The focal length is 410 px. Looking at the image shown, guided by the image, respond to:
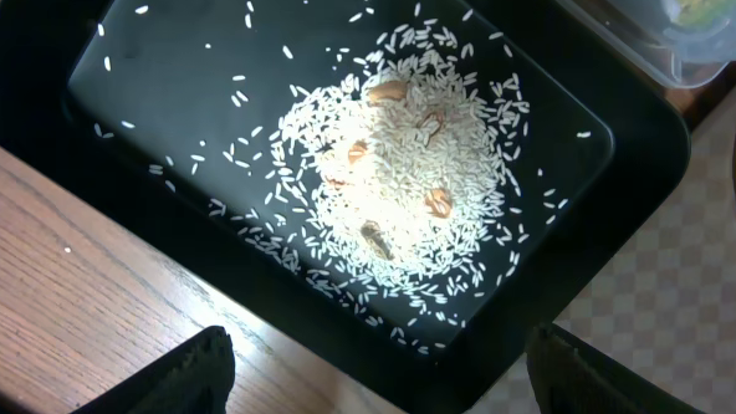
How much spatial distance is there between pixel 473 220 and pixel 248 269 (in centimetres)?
12.2

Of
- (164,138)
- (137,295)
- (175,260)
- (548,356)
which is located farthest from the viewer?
(137,295)

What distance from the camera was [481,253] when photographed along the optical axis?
0.731 ft

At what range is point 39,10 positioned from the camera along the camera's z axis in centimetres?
17.2

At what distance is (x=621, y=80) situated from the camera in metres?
0.174

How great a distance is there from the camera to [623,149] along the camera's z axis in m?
0.204

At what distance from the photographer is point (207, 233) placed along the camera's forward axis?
0.215 meters

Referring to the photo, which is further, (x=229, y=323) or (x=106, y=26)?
(x=229, y=323)

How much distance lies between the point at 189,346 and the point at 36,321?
0.226m

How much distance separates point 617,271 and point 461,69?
144 millimetres

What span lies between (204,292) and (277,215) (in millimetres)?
65

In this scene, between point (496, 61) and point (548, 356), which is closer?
point (548, 356)

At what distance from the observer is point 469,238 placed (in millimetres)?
220

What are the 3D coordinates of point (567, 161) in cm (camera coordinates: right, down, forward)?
(10.6, -2.4, 21.0)

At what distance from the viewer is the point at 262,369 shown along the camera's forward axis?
0.244 metres

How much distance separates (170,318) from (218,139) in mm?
110

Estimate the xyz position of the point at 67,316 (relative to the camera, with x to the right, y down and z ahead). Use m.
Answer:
(-0.174, 0.063, 0.236)

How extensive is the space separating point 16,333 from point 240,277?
15.0cm

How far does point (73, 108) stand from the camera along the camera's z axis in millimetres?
208

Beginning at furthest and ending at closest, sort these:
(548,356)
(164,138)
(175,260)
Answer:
(164,138) > (175,260) > (548,356)

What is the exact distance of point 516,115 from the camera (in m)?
0.205

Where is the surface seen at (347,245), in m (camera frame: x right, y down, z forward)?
(-0.011, 0.021, 0.221)
